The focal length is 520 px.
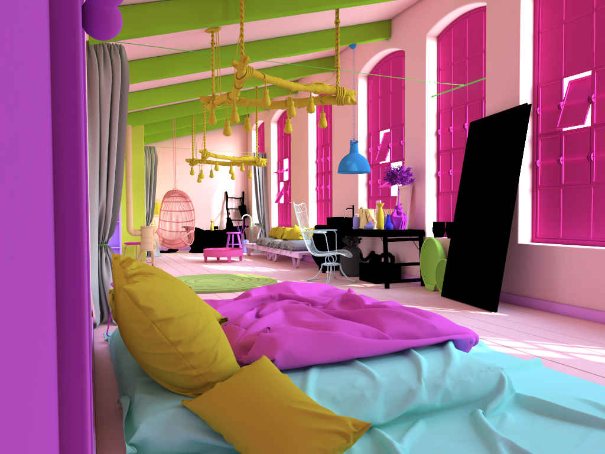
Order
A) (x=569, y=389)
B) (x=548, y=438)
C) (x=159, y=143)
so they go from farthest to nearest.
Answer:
(x=159, y=143) > (x=569, y=389) > (x=548, y=438)

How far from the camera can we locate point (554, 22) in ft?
18.6

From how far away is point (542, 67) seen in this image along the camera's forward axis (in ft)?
19.1

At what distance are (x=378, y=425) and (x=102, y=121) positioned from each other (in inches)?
159

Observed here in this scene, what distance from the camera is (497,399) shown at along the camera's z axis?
275 centimetres

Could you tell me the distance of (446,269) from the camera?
6.60 meters

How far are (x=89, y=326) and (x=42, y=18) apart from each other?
1.00 meters

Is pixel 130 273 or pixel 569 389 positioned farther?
pixel 569 389

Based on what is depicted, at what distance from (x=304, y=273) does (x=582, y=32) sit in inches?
217

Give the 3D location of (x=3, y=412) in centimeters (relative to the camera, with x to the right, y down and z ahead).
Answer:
(-10, 6, 17)

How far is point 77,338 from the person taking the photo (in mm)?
430

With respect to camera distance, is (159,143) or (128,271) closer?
(128,271)

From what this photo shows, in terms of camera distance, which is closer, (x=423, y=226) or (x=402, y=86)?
(x=423, y=226)

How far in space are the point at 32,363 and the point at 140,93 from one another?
9.32 m

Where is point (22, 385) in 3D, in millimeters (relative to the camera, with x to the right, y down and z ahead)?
(-114, 62, 214)

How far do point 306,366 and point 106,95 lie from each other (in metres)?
3.72

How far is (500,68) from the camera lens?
241 inches

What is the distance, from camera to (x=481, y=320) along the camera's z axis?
5.13 meters

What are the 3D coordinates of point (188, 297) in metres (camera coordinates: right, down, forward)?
(-0.54, 0.30, 2.49)

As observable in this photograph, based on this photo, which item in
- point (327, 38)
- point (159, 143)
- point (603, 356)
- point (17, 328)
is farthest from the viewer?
point (159, 143)

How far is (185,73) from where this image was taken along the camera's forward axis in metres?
7.19

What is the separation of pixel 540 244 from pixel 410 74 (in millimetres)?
3464

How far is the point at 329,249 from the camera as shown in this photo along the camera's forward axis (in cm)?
946
